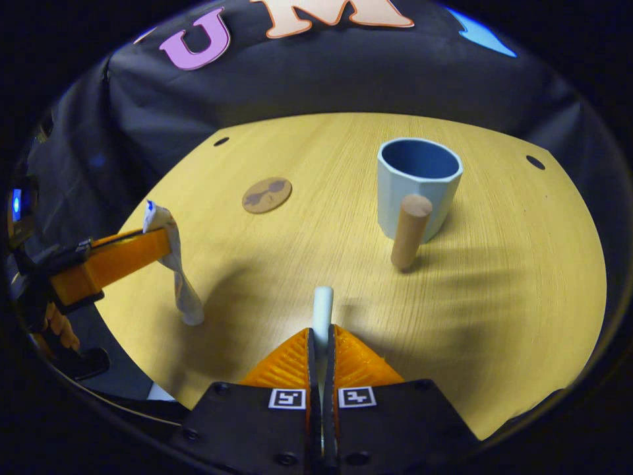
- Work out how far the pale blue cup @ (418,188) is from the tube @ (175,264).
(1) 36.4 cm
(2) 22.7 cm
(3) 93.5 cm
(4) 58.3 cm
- 2
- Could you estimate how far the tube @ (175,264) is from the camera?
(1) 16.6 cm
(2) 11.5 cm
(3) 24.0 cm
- 1
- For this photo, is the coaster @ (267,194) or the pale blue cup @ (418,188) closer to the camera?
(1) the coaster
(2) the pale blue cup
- 2
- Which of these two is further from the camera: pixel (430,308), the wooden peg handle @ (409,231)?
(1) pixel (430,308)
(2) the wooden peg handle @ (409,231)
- 1
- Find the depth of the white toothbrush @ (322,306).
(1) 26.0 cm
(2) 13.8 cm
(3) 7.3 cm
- 2
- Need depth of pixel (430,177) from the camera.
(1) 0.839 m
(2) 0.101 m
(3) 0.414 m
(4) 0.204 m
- 4
